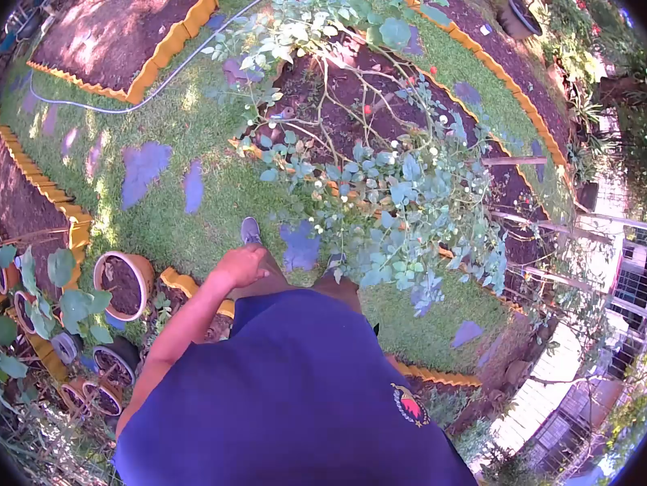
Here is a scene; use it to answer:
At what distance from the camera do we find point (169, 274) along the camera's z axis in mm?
1203

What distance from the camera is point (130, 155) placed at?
3.692ft

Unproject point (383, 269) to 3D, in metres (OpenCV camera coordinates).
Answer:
(0.123, 0.054, 0.494)

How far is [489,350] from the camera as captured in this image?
6.759 ft

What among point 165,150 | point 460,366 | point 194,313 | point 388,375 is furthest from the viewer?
point 460,366

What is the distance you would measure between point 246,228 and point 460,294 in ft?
5.496

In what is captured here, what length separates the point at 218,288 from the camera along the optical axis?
0.419 m

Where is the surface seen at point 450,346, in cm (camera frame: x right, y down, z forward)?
(112.7, 92.0, 186.3)

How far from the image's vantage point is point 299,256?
4.605 ft

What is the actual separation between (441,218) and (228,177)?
114.3cm

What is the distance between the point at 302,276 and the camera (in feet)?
4.760

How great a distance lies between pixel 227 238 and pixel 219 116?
2.415 feet

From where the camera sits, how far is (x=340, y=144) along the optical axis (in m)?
1.326

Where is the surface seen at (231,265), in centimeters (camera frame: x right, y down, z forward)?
(-17.6, 4.4, 45.5)

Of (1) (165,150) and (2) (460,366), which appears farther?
(2) (460,366)

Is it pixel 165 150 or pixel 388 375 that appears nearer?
pixel 388 375

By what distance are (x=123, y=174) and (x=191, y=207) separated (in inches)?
21.73

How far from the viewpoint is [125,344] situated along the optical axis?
4.296 feet

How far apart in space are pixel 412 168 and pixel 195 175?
3.937ft

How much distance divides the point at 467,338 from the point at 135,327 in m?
2.710

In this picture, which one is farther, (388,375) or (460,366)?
(460,366)

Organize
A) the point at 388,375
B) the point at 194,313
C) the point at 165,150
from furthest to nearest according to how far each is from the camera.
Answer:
the point at 165,150 → the point at 194,313 → the point at 388,375

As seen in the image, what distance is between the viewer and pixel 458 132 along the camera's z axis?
819 millimetres
